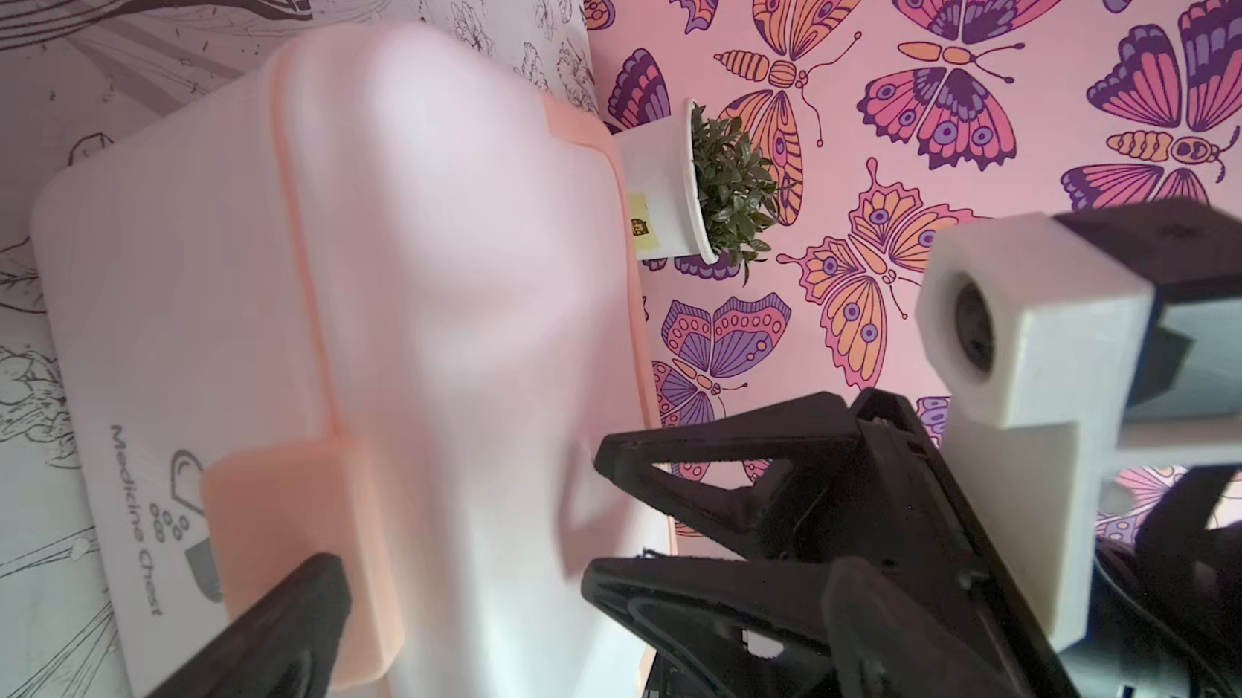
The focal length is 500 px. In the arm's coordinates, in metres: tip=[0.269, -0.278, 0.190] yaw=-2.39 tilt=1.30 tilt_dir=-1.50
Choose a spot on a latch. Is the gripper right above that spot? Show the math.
Latch: pixel (287, 544)
Where the gripper would land: (462, 577)
Gap right in the image: about -0.025 m
Gap up in the image: about 0.007 m
Image right, in the arm's axes = (cos(yaw), sin(yaw)) = (cos(-2.39), sin(-2.39)) = (-0.731, -0.683)
Image up, in the arm's axes = (-sin(yaw), cos(yaw)) = (0.683, -0.731)
Move = gap right * image right + gap up * image up = -0.025 * (-0.731, -0.683) + 0.007 * (0.683, -0.731) = (0.023, 0.012) m
Goal = tip + move = (0.269, -0.278) + (0.023, 0.012) = (0.292, -0.266) m
Length of the move = sqrt(0.023^2 + 0.012^2) = 0.026 m
Lined up (within 0.02 m)? 0.026 >= 0.02, so no
